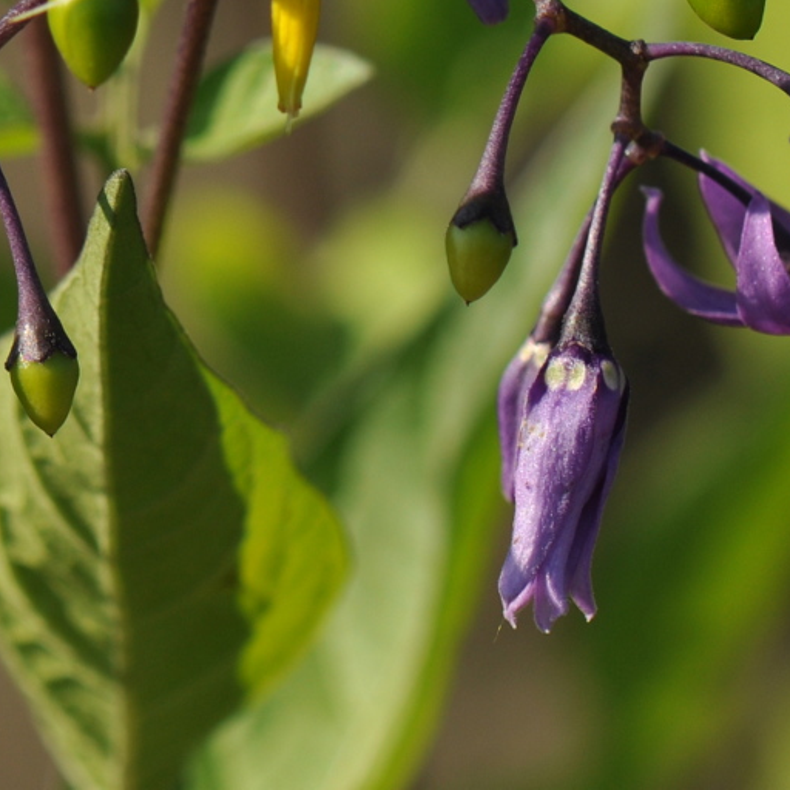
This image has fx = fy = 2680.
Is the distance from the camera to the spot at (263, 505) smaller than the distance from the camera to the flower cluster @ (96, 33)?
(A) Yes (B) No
(B)
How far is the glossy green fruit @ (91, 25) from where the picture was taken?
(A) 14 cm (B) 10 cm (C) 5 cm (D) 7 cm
(B)
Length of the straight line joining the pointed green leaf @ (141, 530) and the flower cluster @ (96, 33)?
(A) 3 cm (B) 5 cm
(A)
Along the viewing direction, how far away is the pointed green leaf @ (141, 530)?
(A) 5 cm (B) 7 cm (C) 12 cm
(C)
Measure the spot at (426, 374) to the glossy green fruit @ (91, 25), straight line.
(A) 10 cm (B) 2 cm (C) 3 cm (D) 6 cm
(D)
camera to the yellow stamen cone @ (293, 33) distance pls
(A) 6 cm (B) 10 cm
(B)
